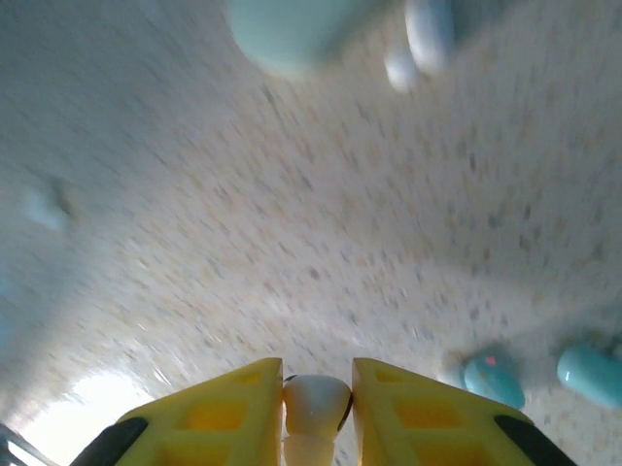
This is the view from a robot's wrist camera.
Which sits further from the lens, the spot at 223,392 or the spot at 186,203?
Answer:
The spot at 186,203.
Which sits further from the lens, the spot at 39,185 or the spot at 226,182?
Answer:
The spot at 39,185.
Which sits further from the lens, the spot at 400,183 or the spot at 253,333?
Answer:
The spot at 253,333.
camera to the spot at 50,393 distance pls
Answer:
24.4 cm.
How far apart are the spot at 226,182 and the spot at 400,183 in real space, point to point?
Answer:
7.5 cm.
